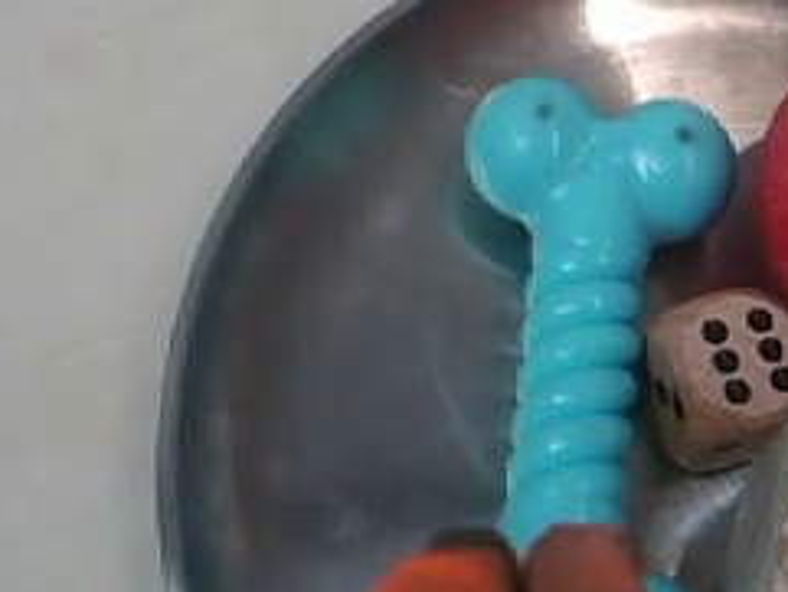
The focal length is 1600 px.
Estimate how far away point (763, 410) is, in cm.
31.2
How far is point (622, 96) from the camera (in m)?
0.368
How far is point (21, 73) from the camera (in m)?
0.360
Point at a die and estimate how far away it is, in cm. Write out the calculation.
Location: (730, 354)
Edge pixels: (732, 292), (732, 462)
Apparent size = 462 − 292 = 170 px
Physical size ≈ 3.4 cm
Depth = focal length × physical size ÷ apparent size = 1600 × 3.4 ÷ 170 = 32.0 cm
